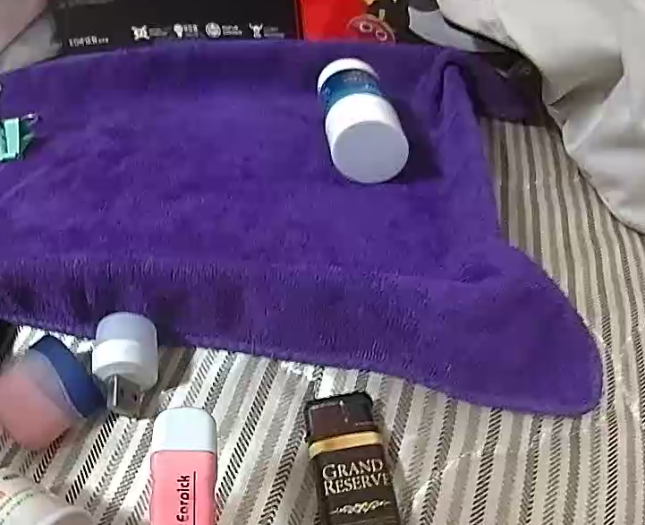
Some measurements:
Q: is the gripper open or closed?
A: Can't tell, no gripper clearly visible
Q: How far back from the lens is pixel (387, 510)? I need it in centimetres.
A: 14.4 cm
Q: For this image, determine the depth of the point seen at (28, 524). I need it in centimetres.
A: 11.8 cm
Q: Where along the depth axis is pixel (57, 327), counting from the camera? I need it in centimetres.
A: 19.6 cm
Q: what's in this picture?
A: A purple towel with a white bottle on it lies on striped fabric, with a small white USB device, a pink Earpick case, a dark Grand Reserve pack and a few other small items around it.
